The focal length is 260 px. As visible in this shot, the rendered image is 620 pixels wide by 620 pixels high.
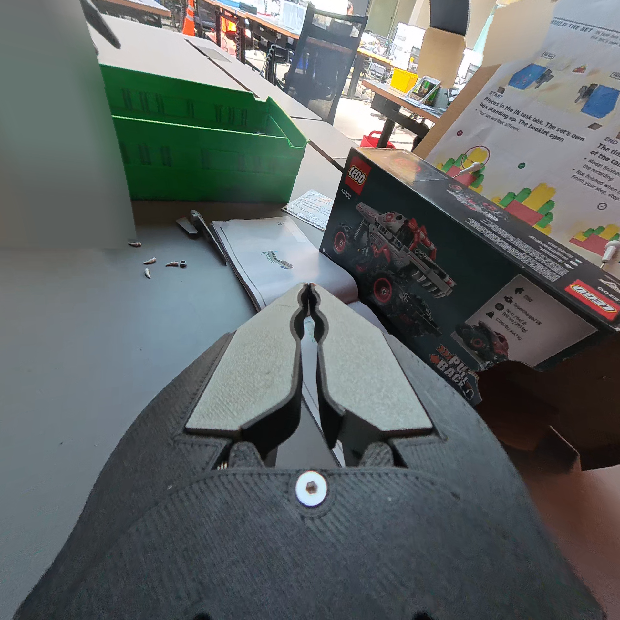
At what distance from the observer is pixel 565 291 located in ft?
0.569

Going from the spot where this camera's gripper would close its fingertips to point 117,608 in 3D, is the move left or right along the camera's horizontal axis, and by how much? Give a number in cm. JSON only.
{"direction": "left", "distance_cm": 2.7}

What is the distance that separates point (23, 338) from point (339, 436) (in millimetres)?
279

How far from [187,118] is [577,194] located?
0.571m

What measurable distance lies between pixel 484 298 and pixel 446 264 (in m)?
0.041

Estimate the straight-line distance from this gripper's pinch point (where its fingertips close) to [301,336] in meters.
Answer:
0.043

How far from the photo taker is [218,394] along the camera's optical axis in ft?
0.239

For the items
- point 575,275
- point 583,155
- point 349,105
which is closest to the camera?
point 575,275

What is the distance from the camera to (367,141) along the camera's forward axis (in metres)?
2.718

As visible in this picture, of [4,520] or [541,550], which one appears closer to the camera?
[541,550]

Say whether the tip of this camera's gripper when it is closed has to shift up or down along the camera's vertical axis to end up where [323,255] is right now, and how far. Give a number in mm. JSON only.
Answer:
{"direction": "up", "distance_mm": 62}

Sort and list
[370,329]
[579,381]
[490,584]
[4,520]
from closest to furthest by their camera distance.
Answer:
[490,584] → [370,329] → [4,520] → [579,381]

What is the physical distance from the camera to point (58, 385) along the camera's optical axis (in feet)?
0.644

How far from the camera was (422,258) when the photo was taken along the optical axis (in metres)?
0.243

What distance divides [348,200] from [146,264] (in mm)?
239

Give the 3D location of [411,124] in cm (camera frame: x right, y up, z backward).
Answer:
(70.6, 129.0, -180.8)

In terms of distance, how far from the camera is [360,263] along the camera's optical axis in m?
0.311

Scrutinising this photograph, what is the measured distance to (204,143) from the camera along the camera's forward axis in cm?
32.9

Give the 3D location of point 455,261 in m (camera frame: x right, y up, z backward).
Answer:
(0.123, 0.041, -0.219)

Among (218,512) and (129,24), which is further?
(129,24)

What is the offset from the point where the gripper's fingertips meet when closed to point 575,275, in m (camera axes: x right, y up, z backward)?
(0.196, 0.011, -0.039)

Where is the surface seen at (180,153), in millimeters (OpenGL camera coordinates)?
(-164, 198, -329)

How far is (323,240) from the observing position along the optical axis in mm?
356

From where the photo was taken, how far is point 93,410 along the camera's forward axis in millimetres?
191

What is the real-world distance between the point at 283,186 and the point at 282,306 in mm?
364

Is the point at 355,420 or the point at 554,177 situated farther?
the point at 554,177

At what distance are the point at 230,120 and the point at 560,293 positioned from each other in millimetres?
558
